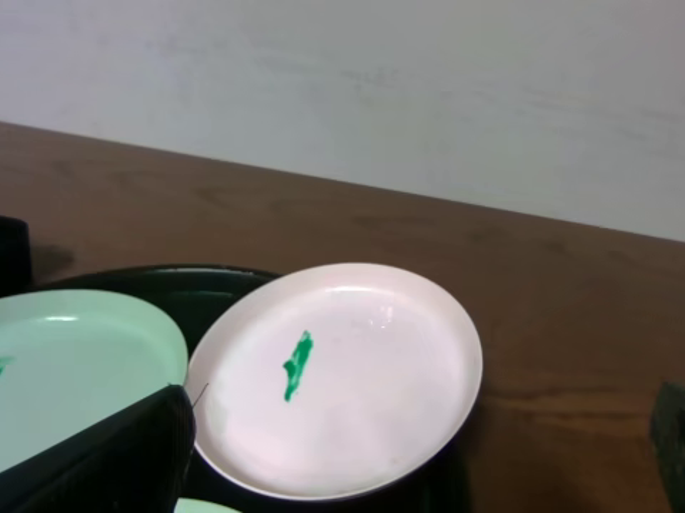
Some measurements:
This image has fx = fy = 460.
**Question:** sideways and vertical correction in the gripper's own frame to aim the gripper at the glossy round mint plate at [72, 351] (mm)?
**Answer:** left 228 millimetres, down 114 millimetres

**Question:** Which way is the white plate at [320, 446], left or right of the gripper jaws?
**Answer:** left

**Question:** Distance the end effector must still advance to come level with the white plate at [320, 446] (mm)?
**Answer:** 122 millimetres

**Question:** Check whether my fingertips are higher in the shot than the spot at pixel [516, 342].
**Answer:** no

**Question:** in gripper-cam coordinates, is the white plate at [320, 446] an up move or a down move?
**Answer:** down

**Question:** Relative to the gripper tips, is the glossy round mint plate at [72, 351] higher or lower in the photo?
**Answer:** higher

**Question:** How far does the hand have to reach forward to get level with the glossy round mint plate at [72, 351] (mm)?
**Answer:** 177 millimetres

